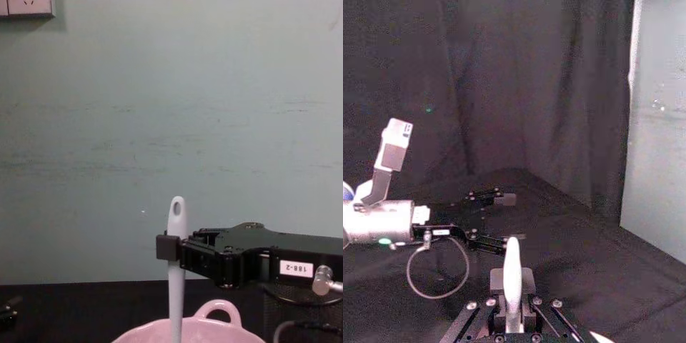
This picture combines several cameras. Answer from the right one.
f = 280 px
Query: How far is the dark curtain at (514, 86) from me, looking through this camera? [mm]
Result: Approximately 819 mm.
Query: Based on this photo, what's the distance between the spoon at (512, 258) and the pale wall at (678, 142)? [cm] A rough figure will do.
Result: My estimate is 75 cm.
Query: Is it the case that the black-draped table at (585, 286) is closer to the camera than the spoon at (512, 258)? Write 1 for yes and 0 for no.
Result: 0
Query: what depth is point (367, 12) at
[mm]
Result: The camera is 625 mm from point (367, 12).
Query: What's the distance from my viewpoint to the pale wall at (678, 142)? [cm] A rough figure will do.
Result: The pale wall at (678, 142) sits about 76 cm away.
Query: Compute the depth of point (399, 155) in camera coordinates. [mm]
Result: Point (399, 155) sits about 283 mm away.
